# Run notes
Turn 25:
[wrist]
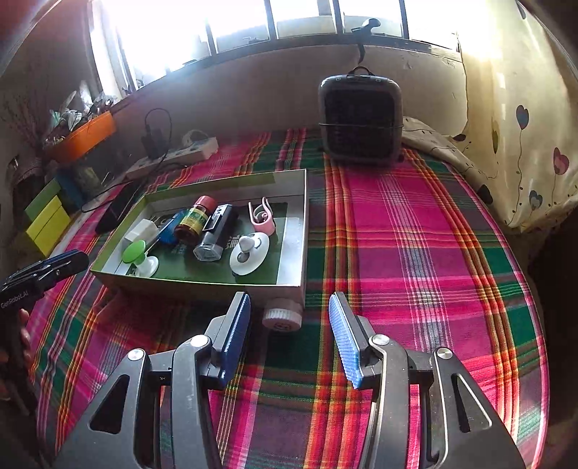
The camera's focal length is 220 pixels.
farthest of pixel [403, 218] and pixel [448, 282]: pixel [403, 218]
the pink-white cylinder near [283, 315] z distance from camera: 13.7 cm
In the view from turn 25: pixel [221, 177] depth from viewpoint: 33.4 cm
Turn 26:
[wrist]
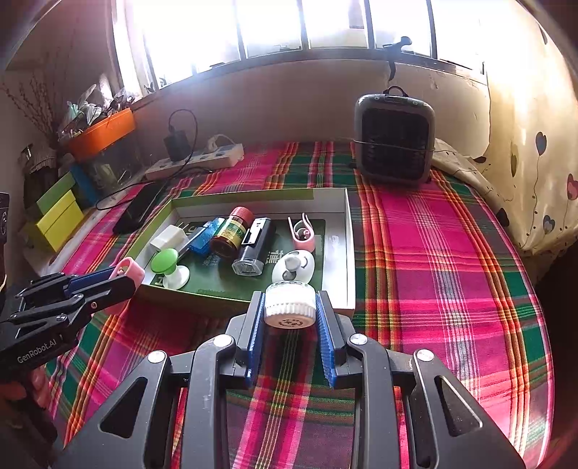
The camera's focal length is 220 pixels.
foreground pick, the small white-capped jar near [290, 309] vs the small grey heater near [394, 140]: the small white-capped jar
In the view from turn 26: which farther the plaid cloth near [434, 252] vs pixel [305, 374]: the plaid cloth near [434, 252]
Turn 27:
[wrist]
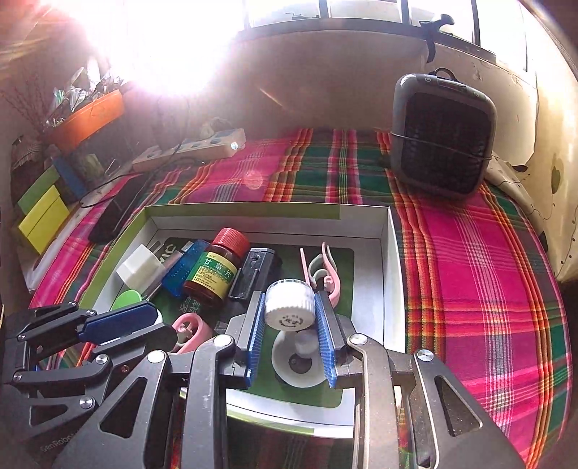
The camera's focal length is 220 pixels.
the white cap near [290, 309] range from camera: 10.4 cm
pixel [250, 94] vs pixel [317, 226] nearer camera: pixel [317, 226]
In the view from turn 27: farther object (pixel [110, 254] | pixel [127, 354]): pixel [110, 254]
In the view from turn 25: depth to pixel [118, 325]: 17.1 cm
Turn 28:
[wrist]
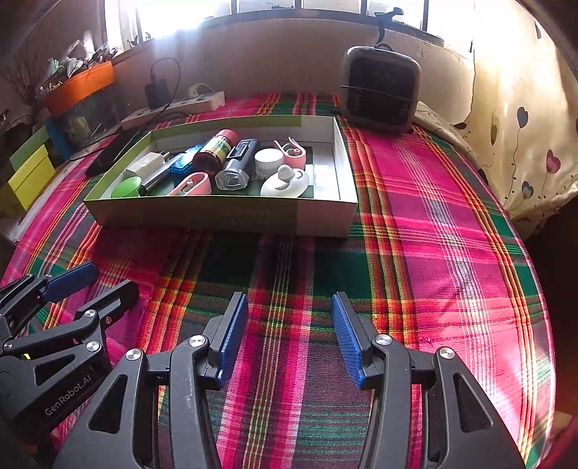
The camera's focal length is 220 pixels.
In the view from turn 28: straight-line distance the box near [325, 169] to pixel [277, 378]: 18.5 cm
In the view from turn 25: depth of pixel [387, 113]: 23.3 cm
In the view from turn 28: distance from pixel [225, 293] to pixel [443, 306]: 14.7 cm
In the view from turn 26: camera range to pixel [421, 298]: 16.8 cm
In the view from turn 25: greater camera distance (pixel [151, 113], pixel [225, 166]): pixel [151, 113]
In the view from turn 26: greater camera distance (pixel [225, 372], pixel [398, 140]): pixel [398, 140]
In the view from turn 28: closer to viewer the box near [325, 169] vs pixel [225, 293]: pixel [225, 293]
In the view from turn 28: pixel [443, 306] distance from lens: 12.1 cm
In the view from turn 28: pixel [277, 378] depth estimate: 10.1 cm
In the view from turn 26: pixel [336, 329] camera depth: 8.6 cm
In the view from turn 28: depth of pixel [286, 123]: 22.9 cm
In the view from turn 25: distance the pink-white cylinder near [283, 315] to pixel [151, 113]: 62.9 cm
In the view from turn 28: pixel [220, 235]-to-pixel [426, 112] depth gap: 17.9 cm
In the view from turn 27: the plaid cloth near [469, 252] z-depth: 15.6 cm
